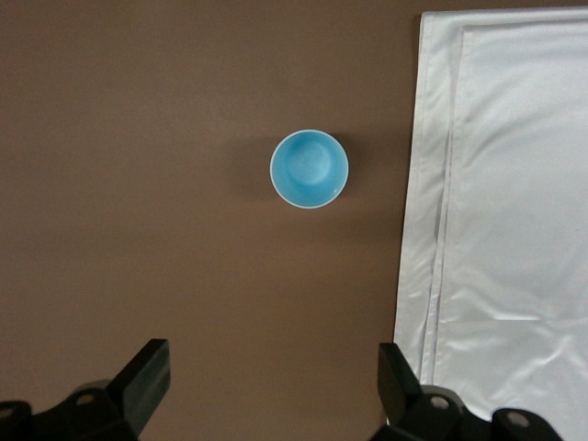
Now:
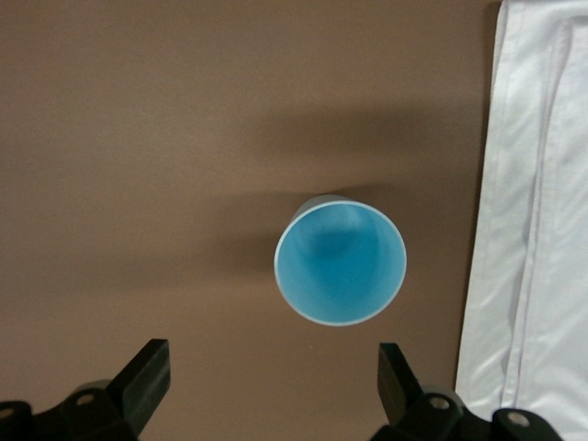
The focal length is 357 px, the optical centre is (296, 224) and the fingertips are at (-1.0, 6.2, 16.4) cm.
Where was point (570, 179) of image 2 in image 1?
[471, 132]
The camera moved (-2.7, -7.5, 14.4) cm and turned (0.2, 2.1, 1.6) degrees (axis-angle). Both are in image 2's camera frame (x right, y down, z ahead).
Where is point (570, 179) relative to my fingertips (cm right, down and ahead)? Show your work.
Match in image 1: (471, 132)
Lens distortion: small
Without the rotation = (471, 132) rotated by (-0.2, -2.1, -1.6) degrees = (452, 130)
Shift in x = 452 - 570 = -118 px
Pixels from centre = 452 - 296 = 156 px
Depth = (focal length * move right - pixels from centre * move ahead) / shift = (357 * (-2.7) - 156 * 14.4) / (-118) = (-963.9 - 2246.4) / (-118) = -3210.3 / (-118) = 27.2 cm
Right of the camera ≈ 21.1 cm
Down from the camera ≈ -3.5 cm
From the fingertips = (right, down, depth) - fingertips = (21.1, -3.5, 27.2) - (-1.0, 6.2, 16.4) = (22.1, -9.7, 10.8) cm
Would closing now pinch that exact spot? no
